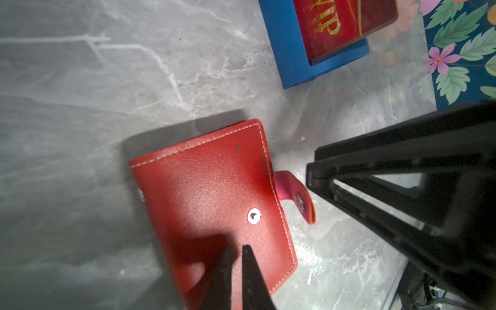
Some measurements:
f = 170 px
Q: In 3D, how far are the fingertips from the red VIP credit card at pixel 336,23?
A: The gap is 15.6 centimeters.
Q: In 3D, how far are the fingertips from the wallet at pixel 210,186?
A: The gap is 3.9 centimeters.
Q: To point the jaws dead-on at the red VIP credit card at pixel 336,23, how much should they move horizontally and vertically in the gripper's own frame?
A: Move 7.0 centimeters right and 11.1 centimeters up.
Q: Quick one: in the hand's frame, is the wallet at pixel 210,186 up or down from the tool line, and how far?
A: Shift 3.4 centimeters up.
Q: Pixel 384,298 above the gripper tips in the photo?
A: No.
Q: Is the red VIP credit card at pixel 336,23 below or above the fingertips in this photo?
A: The red VIP credit card at pixel 336,23 appears above the fingertips in the photo.
